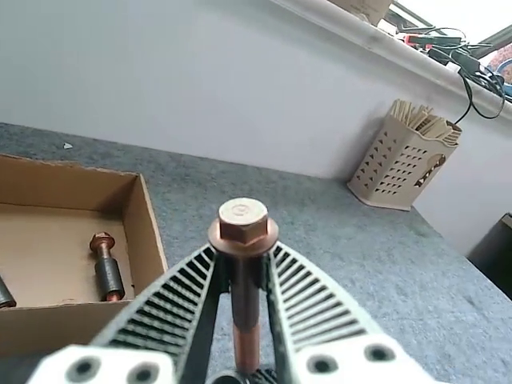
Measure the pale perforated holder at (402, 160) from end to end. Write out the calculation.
True size ≈ 15.2 cm
Edges: (378, 206), (419, 134)
Size in the image = sqrt((419 - 378)^2 + (206 - 134)^2) = 83 px
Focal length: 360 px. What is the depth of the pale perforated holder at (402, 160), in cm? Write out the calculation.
Depth = focal length * true size / size in the image = 360 * 15.2 / 83 = 65.9 cm
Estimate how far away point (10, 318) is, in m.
0.21
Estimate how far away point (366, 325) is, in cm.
8.5
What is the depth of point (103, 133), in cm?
46.9
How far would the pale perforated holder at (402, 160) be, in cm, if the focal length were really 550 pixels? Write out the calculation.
Depth = focal length * true size / size in the image = 550 * 15.2 / 83 = 100.7 cm
